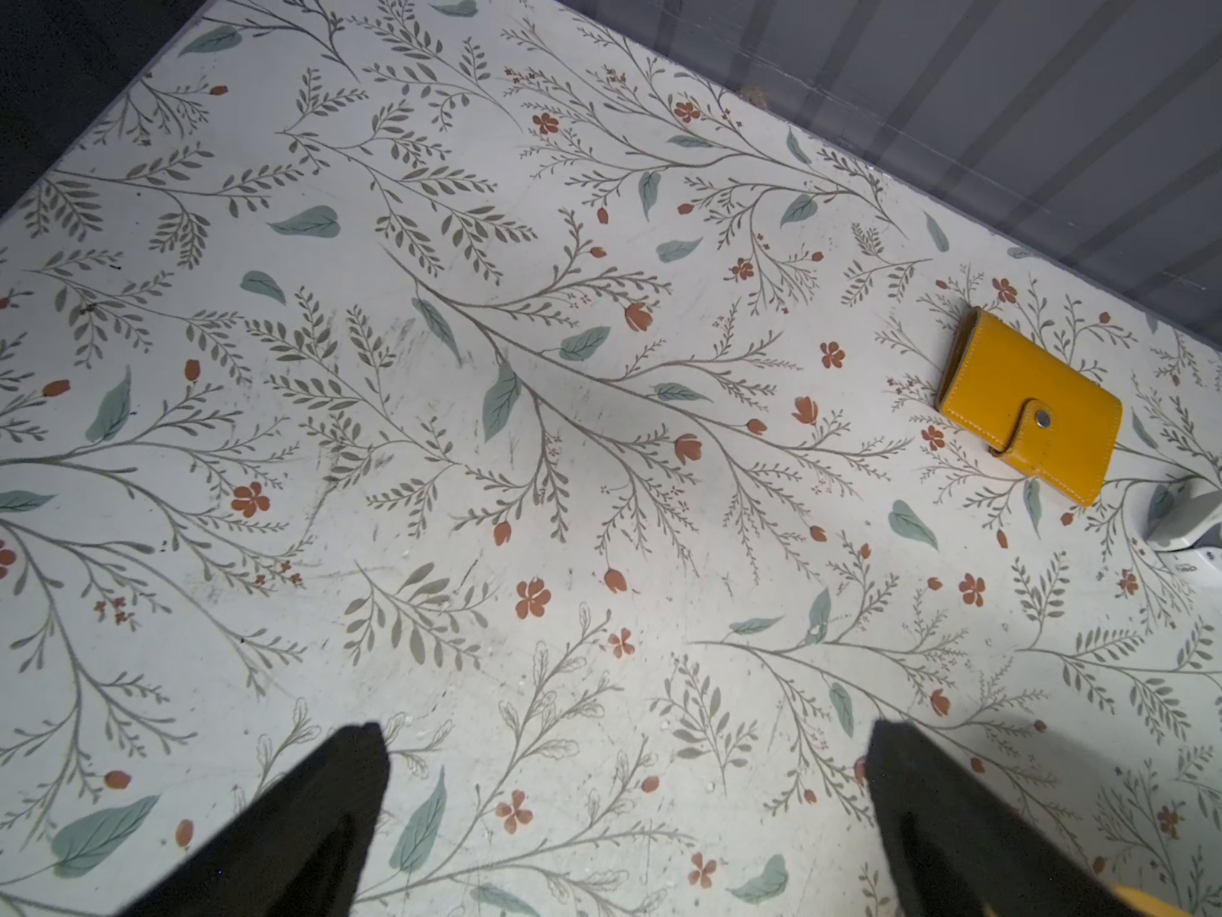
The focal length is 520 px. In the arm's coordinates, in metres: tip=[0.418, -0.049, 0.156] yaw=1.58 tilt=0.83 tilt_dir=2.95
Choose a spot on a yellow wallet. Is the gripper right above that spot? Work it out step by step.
Yellow wallet: at (1040, 412)
Where the gripper would land: (552, 693)
Error right in the image ≈ 0.272 m
Error up in the image ≈ 0.136 m
Image right, in the arm's axes = (cos(yaw), sin(yaw)) = (cos(1.58), sin(1.58)) = (-0.009, 1.000)
Image up, in the arm's axes = (-sin(yaw), cos(yaw)) = (-1.000, -0.009)
Move = error right · image right + error up · image up = 0.272 · (-0.009, 1.000) + 0.136 · (-1.000, -0.009) = (-0.138, 0.271) m
Goal = tip + move = (0.418, -0.049) + (-0.138, 0.271) = (0.280, 0.222) m
Distance to move = √((-0.138)² + 0.271²) = 0.304 m
Lined up (within 0.02 m)? 0.304 ≥ 0.02, so no
